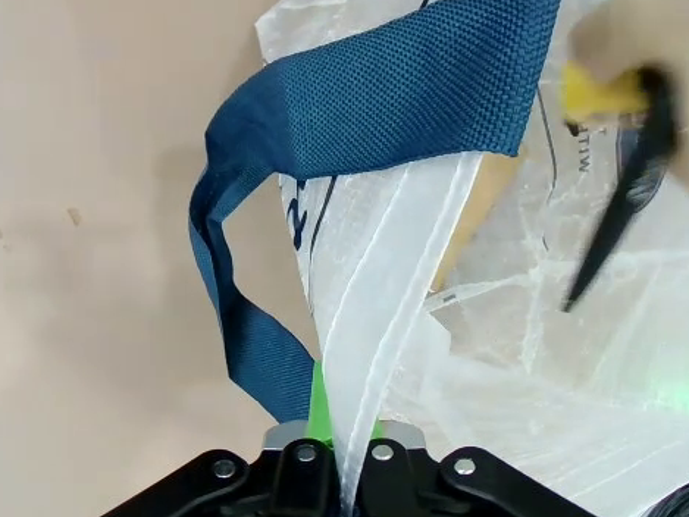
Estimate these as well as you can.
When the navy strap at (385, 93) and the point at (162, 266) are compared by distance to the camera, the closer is the navy strap at (385, 93).
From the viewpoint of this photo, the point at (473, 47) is 11 cm away.
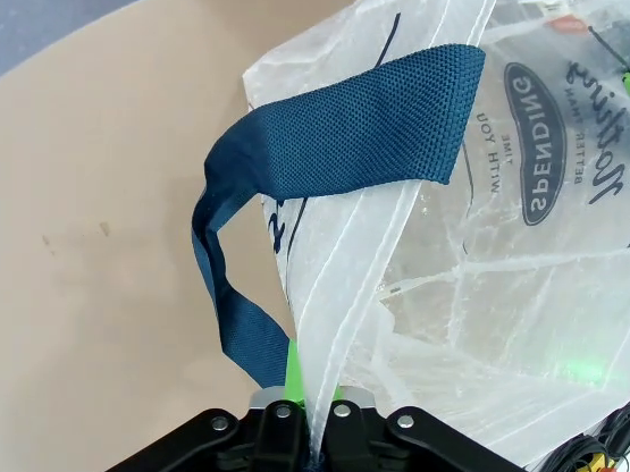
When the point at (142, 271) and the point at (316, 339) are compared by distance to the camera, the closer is the point at (316, 339).
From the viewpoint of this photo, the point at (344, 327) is 10 cm away.
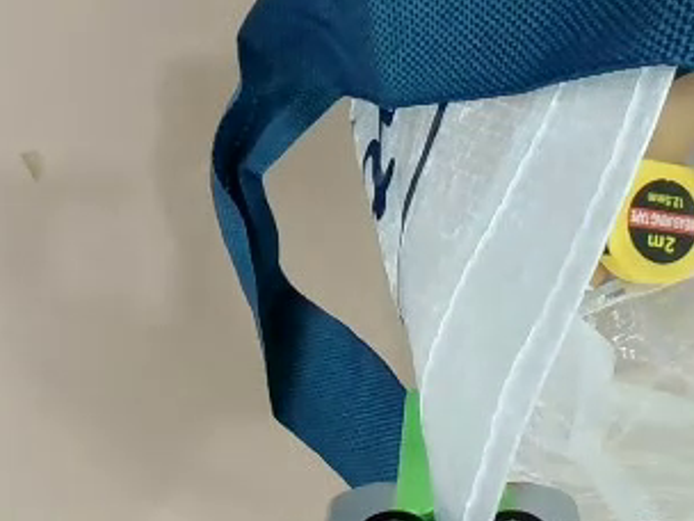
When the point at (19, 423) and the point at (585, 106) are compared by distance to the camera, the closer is the point at (585, 106).
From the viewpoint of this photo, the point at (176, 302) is 29 cm away.
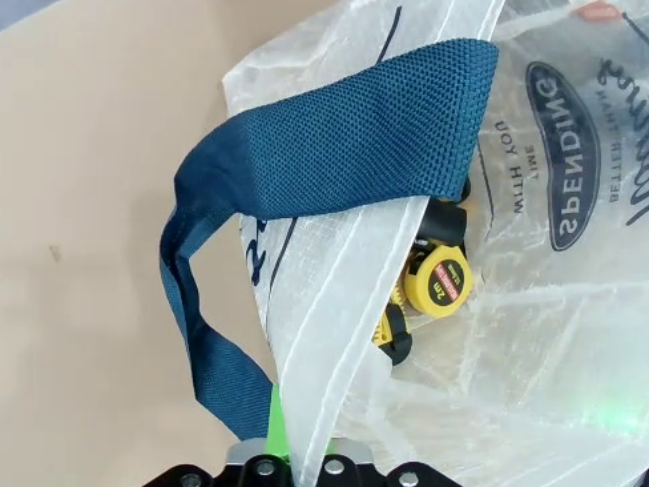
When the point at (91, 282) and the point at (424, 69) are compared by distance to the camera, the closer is the point at (424, 69).
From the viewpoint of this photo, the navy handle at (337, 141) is 11 cm away.
